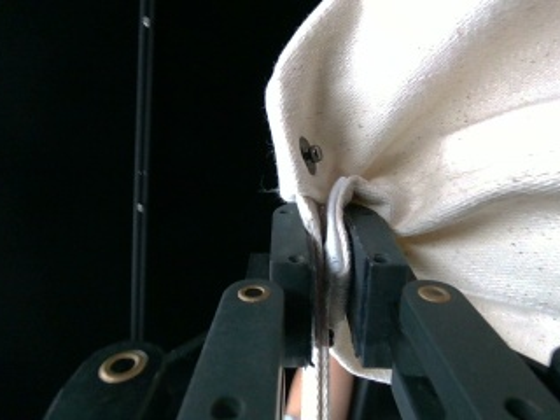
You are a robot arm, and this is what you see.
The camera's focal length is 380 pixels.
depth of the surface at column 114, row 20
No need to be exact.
1062 millimetres

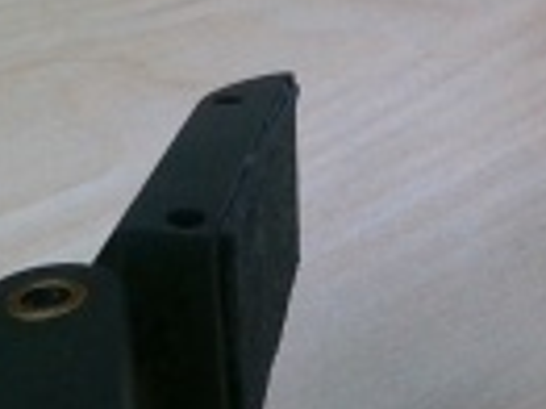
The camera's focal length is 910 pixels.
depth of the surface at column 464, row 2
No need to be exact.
176 millimetres

